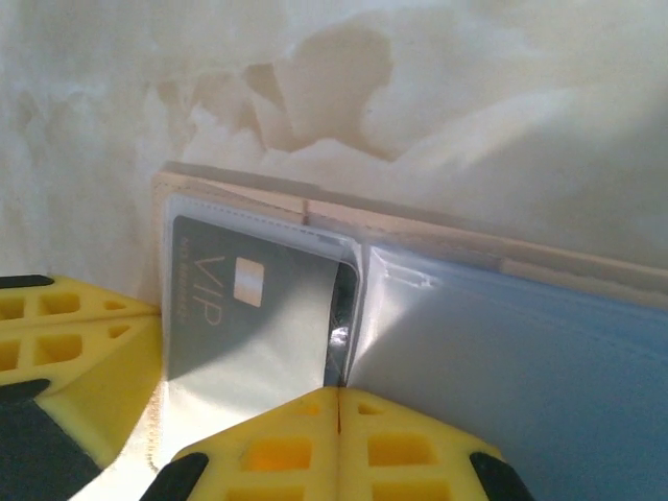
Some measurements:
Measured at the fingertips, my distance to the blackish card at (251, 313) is 3.4 cm.
